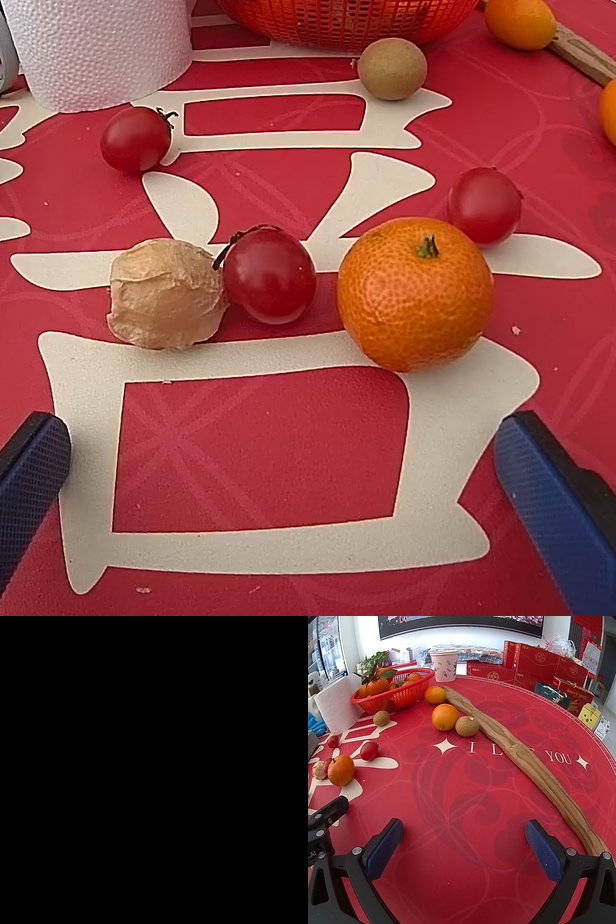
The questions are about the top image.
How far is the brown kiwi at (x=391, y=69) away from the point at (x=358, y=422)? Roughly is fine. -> Roughly 13 centimeters.
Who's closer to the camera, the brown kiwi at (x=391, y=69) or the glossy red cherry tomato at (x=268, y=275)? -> The glossy red cherry tomato.
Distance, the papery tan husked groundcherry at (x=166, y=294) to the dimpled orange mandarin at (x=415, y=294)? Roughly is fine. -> Roughly 5 centimeters.
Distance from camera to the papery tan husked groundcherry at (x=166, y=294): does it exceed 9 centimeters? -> Yes.
